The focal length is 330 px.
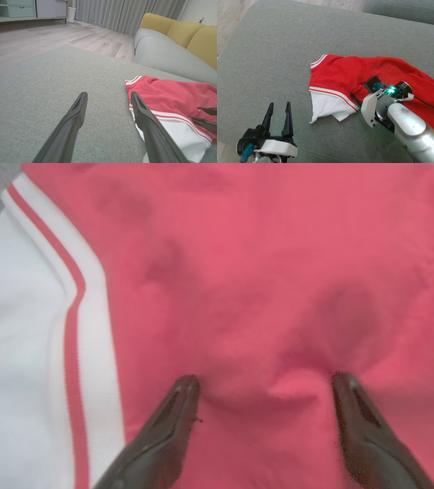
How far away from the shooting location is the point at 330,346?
0.314ft

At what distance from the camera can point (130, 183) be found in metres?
0.134

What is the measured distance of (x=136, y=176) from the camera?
137mm

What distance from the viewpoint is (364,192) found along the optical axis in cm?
11.2

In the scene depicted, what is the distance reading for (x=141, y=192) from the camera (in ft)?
0.430

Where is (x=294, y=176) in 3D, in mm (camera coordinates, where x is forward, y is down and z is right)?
(117, -51, 27)

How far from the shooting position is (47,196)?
0.472 ft

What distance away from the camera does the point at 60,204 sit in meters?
0.141

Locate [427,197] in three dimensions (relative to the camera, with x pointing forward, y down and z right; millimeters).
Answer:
(111, -45, 73)

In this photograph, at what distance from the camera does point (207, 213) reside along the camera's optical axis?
0.121 meters

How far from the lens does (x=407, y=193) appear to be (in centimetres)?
10.9

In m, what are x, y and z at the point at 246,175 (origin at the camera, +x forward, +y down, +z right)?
(0.126, -0.055, 0.011)
